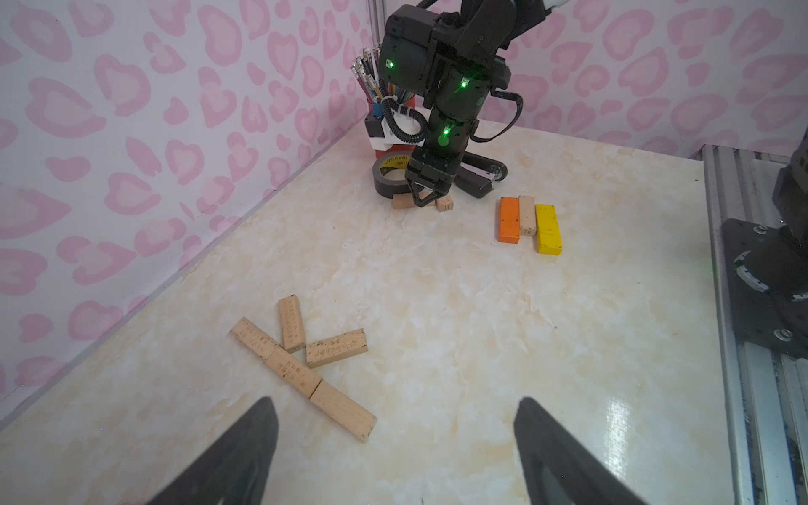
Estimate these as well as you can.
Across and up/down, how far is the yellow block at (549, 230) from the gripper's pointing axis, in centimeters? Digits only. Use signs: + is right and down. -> [23.6, 8.2]
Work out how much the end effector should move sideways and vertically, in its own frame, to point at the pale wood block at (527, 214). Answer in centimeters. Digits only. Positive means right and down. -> [21.3, 7.0]
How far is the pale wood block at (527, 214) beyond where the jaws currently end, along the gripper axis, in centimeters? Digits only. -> 37.0
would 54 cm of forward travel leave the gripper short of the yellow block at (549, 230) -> No.
